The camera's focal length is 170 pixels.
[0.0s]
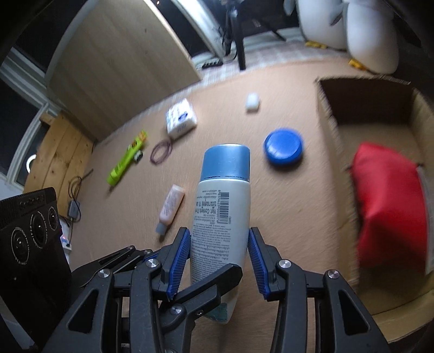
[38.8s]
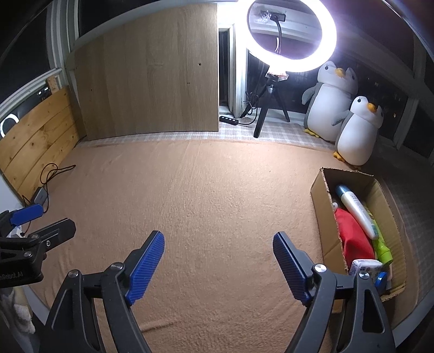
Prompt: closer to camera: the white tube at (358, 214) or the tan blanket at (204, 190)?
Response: white tube

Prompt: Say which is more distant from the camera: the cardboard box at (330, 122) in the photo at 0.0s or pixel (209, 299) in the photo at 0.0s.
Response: cardboard box at (330, 122) in the photo at 0.0s

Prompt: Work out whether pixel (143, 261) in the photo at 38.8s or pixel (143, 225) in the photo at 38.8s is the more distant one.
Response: pixel (143, 225) in the photo at 38.8s

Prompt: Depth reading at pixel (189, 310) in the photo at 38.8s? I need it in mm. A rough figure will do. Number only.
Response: 189

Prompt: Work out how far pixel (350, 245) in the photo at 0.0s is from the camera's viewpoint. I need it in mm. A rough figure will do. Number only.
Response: 83

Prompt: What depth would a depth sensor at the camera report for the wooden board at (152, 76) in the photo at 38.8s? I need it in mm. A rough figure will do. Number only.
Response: 392

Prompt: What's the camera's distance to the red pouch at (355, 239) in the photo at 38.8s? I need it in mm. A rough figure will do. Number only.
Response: 182

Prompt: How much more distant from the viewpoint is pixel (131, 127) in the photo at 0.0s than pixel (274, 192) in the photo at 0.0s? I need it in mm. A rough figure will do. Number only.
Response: 280

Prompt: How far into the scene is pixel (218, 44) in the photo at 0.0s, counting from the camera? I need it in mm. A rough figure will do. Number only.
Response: 342

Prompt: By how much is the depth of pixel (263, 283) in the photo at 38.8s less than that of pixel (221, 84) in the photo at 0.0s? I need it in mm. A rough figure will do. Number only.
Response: 107

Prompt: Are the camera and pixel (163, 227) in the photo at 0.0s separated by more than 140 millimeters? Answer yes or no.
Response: yes

